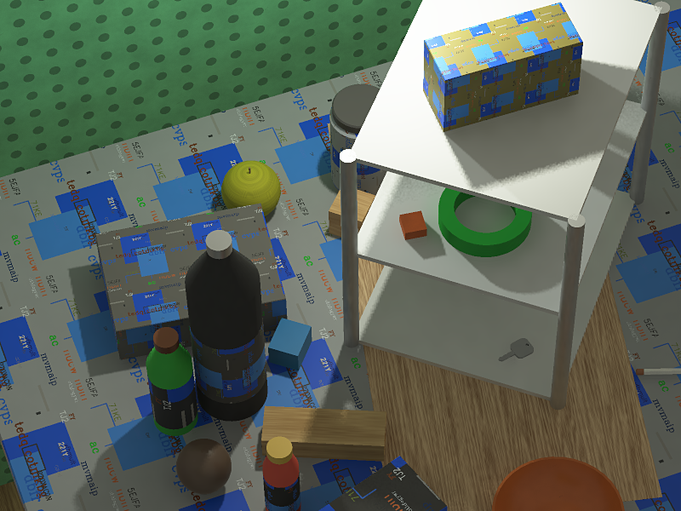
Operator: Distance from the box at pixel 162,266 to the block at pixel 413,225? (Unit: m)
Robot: About 0.35 m.
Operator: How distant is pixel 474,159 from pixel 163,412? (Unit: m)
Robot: About 0.51 m.
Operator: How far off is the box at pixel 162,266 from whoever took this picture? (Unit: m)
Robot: About 3.06 m.
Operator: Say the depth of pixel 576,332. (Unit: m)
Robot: About 3.06 m.
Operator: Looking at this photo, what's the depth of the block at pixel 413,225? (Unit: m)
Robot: About 2.92 m.
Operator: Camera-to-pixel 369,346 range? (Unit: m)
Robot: About 3.06 m.
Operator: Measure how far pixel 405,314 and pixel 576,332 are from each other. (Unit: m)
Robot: About 0.22 m.
